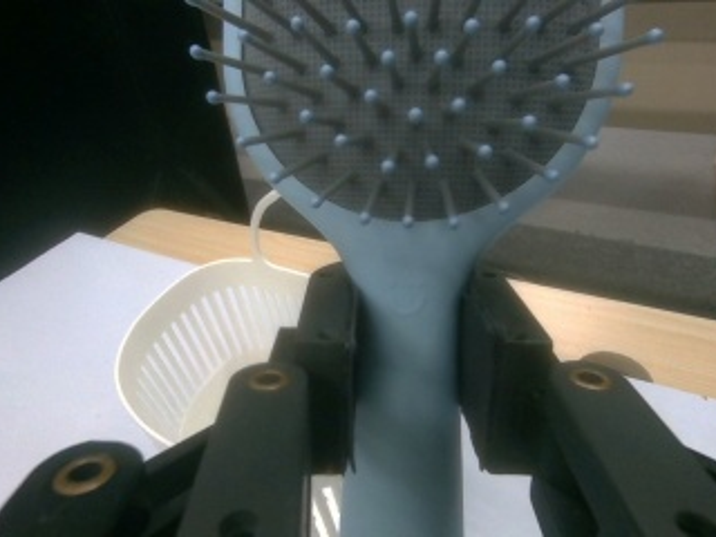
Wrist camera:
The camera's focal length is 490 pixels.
**Estimate how far from the lens the spot at pixel column 249, row 318 is. Report lengths in centimetres. No need to be exact. Answer in a sentence.**
It's about 31 cm away.

**How far is the spot at pixel column 455, row 314 from where the picture was taken? Report lengths in centimetres. No need to be exact. Tell me briefly.**
Looks like 9 cm.

**If you measured straight from the spot at pixel column 32, row 177 to the spot at pixel column 249, row 318 with a ruler, what would you get? Report lengths in centimetres. No need to be exact. Tell me briefly.**
~114 cm

**What is the distance between the camera and the spot at pixel column 681, row 32? Report lengths in centimetres. No need to be exact. Tell me briefly.**
Roughly 121 cm from the viewpoint.

**Which is closer to the camera if you compare the spot at pixel column 696, row 202 and the spot at pixel column 242, row 92? Answer in a sentence.**
It looks like the spot at pixel column 242, row 92 is nearer.

**Please tell me the depth of the spot at pixel column 186, row 95 as seen from the camera. Report lengths in centimetres. No need to be exact. Tell me briefly.**
Close to 148 cm.

**the depth at the spot at pixel column 32, row 177? Report lengths in centimetres. No need to be exact. Tell me briefly.**
116 cm, roughly.

